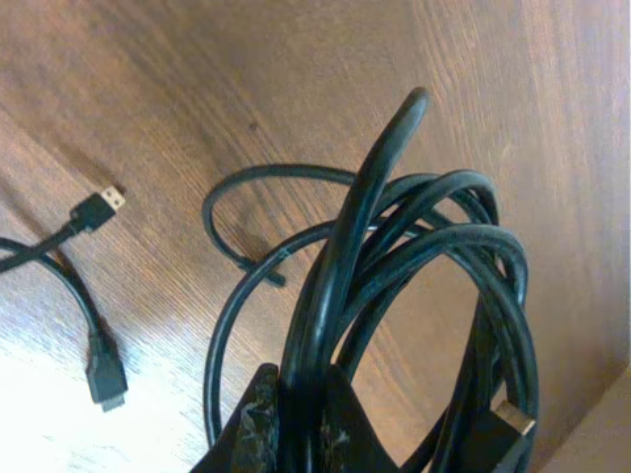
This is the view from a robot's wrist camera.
est. distance the surface at [217, 135] to the surface at [201, 183] (inches): 1.2
the surface at [201, 183] camera distance (inches): 10.2
deeper object, the surface at [0, 199] vs the surface at [97, 245]: surface at [97, 245]
distance camera to the surface at [91, 304] (inches): 9.8
the surface at [217, 135] or the surface at [308, 268] farther away: surface at [308, 268]
measured depth of the surface at [76, 440] (inches): 10.9
est. distance the surface at [76, 440] to the surface at [308, 268] (inches): 7.7
